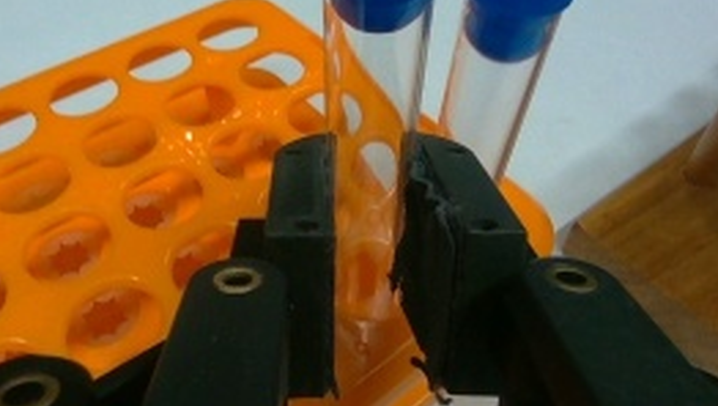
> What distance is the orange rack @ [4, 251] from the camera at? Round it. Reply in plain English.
Depth: 12 cm.
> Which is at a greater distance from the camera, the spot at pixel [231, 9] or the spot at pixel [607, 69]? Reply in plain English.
The spot at pixel [607, 69], I'd say.
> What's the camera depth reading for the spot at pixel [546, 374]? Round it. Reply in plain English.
Estimated at 7 cm.
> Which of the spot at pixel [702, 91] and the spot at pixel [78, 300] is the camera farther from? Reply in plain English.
The spot at pixel [702, 91] sits farther back.
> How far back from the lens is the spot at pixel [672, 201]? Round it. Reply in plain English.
That's 18 cm.
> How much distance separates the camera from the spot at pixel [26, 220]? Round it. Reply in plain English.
The camera is 12 cm from the spot at pixel [26, 220].
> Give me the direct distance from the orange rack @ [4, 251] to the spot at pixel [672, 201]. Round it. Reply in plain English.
~18 cm
